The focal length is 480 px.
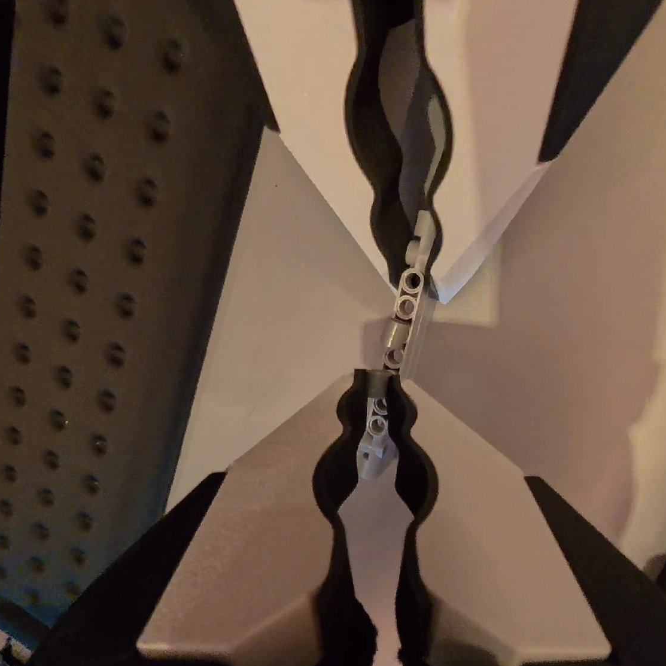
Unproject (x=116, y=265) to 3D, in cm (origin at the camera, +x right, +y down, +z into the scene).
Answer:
(-8.2, -2.3, 20.3)

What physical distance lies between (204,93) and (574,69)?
0.419 ft

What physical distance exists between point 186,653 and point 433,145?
160mm

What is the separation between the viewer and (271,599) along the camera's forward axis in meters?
0.06

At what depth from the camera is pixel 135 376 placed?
0.21 metres

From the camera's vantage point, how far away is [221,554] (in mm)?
73

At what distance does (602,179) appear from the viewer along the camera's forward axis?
0.15 m

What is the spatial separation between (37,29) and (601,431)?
0.789 ft

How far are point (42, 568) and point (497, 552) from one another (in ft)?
0.85

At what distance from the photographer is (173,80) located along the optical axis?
0.18 m

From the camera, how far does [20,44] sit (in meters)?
0.21

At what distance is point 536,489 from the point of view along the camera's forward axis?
8.4 centimetres

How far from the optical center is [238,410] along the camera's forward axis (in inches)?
8.26

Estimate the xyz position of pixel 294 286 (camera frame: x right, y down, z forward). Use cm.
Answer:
(-1.4, -1.6, 19.4)

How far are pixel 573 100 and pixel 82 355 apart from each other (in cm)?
19.9

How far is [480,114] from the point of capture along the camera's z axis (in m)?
0.10

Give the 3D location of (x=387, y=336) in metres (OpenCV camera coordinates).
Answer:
(0.017, 0.002, 0.151)
